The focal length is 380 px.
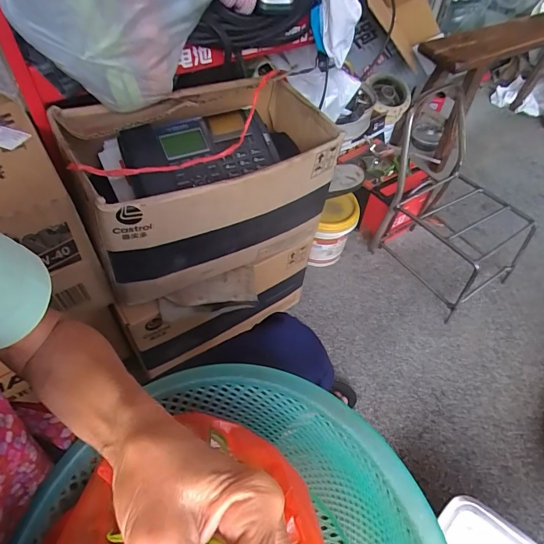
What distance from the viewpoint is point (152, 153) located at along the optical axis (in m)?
0.600

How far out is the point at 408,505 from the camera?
26.2 centimetres

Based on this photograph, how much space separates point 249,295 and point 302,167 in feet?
0.806

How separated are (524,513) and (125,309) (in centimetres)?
80.5

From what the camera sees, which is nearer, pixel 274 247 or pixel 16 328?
pixel 16 328

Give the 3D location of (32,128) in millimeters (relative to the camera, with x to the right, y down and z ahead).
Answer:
(-362, -217, 578)

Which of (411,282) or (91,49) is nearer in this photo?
(91,49)

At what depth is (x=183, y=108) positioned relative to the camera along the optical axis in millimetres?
580

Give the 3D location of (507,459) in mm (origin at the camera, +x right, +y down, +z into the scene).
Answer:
(465, 372, 758)

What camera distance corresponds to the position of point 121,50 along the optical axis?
0.495 metres

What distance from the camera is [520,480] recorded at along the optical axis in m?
0.735

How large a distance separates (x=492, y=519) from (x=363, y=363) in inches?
14.90

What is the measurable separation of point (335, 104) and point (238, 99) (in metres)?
0.283

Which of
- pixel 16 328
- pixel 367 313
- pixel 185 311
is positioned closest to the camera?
pixel 16 328

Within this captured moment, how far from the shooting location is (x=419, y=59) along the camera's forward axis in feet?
3.940

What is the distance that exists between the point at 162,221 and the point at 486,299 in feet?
2.878

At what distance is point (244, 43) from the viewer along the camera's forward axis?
24.22 inches

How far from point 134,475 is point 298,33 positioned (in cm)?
76.0

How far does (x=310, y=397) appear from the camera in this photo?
32.2cm

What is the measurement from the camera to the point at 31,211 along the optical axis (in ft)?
1.510

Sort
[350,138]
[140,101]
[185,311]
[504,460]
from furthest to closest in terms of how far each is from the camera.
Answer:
[350,138]
[504,460]
[185,311]
[140,101]

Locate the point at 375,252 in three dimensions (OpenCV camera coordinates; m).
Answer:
(0.296, -0.055, 1.094)

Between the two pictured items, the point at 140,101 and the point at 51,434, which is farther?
the point at 140,101
